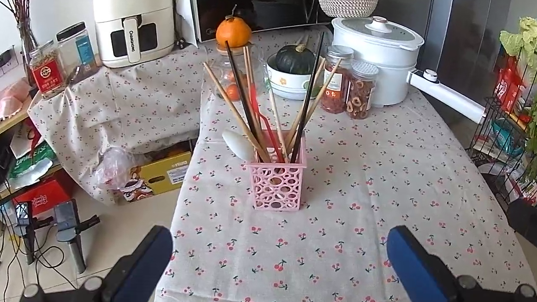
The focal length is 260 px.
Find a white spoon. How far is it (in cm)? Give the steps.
Location: (242, 148)
Edges: (224, 130), (254, 160)
Apparent span = √((254 - 224)² + (160 - 130)²) = 42 px
Real span ≈ 5.2 cm
Distance = focal length × real span / apparent span = 260 × 5.2 / 42 = 32.2 cm
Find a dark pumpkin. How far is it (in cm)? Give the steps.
Location: (293, 58)
Edges: (275, 59), (314, 59)
Apparent span = 314 - 275 = 39 px
Real span ≈ 9.2 cm
Distance = focal length × real span / apparent span = 260 × 9.2 / 39 = 61.3 cm
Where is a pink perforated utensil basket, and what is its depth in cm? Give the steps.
Location: (274, 182)
Edges: (250, 176), (302, 173)
Apparent span = √((302 - 250)² + (176 - 173)²) = 52 px
Real span ≈ 6.8 cm
Distance = focal length × real span / apparent span = 260 × 6.8 / 52 = 34.0 cm
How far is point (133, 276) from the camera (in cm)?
7.1
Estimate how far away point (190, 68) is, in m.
0.665
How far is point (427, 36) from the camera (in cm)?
63.5
